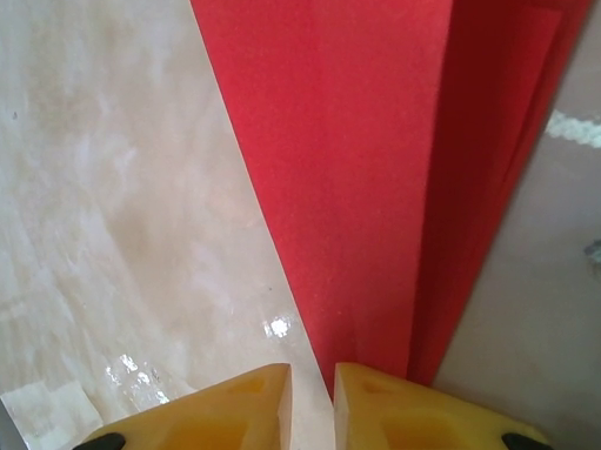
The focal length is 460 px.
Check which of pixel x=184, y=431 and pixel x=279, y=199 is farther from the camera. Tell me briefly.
Probably pixel x=279, y=199.
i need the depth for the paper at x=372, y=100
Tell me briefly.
That's 7.9 centimetres.
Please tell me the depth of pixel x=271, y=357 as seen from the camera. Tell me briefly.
10.9 centimetres or so.
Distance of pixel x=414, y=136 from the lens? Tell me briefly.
Depth: 7.5 centimetres.
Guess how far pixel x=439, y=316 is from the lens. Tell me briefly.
The camera is 7.7 centimetres from pixel x=439, y=316.
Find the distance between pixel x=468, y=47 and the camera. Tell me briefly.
Depth: 6.6 centimetres.
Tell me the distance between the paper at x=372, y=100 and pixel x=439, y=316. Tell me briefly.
I'd say 3.9 centimetres.
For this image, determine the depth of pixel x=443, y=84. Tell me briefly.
Approximately 7.0 centimetres.
